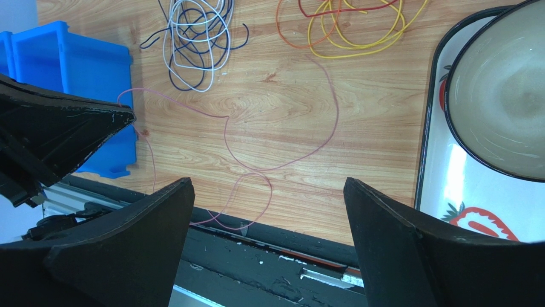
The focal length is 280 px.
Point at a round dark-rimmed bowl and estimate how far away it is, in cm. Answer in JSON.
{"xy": [494, 88], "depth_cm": 24.1}
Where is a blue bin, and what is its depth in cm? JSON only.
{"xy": [69, 63], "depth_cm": 39.1}
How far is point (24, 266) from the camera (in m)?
0.049
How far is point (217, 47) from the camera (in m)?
0.394
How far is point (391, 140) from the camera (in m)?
0.302
